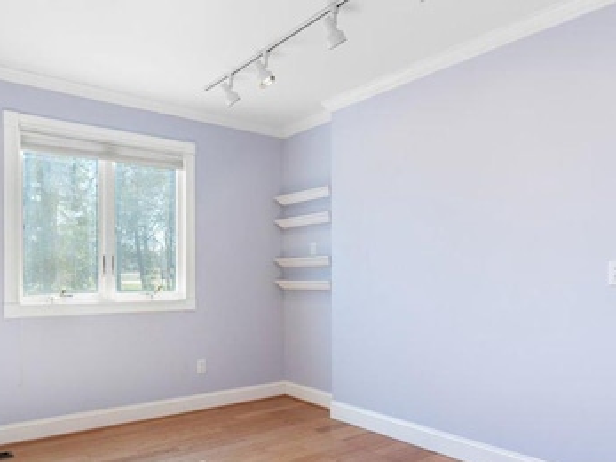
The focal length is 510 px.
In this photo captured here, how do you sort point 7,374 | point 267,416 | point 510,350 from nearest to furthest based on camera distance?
point 510,350, point 7,374, point 267,416

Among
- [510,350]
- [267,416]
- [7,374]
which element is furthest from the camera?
[267,416]

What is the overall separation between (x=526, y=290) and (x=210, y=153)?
115 inches

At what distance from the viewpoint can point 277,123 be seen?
4943 mm

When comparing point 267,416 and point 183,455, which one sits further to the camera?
point 267,416

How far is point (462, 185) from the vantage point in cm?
326

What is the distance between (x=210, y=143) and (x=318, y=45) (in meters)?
1.71

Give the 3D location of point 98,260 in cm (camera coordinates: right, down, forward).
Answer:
(-165, 24, 397)

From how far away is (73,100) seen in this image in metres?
3.90

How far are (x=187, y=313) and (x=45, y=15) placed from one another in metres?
2.45

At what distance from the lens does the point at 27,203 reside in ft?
12.1

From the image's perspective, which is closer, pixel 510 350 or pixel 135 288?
pixel 510 350

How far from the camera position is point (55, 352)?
12.0 feet

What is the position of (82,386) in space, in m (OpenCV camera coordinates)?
(-1.71, 1.19, 3.76)

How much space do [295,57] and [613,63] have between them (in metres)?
1.84

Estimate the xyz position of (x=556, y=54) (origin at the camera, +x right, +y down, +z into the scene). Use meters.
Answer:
(1.35, -0.95, 2.83)

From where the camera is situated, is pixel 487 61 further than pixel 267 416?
No

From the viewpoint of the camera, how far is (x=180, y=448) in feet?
11.0

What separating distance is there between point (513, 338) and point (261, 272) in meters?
2.55

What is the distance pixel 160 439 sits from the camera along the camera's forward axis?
3.52 metres

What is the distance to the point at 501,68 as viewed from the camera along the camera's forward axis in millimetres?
3086

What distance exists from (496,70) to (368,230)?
1407 mm

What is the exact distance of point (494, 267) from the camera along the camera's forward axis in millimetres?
3031
